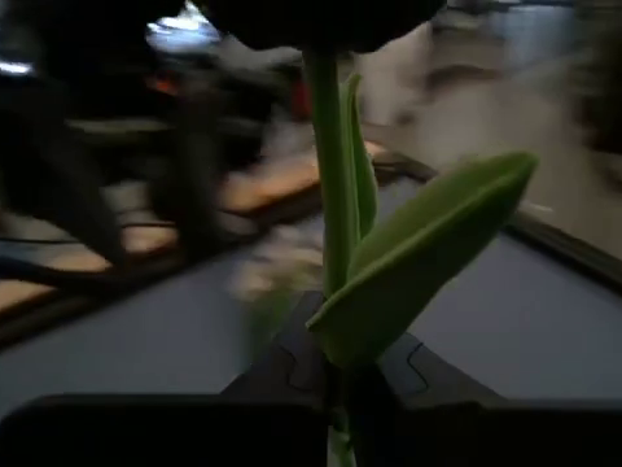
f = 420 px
Could you figure out which of the green stem seen at (334, 234) and point (546, 393) is farther away?
Point (546, 393)
What's the depth to the broad leaf seen at (421, 247)?
About 3 inches
When you look at this picture and think about how far things are from the camera, which would you say is nearer, point (547, 145) or point (258, 257)?
Point (258, 257)
What's the camera's distance to point (154, 339)?
About 20 inches
In this image, is point (573, 311) over 10 inches away from the camera?
Yes
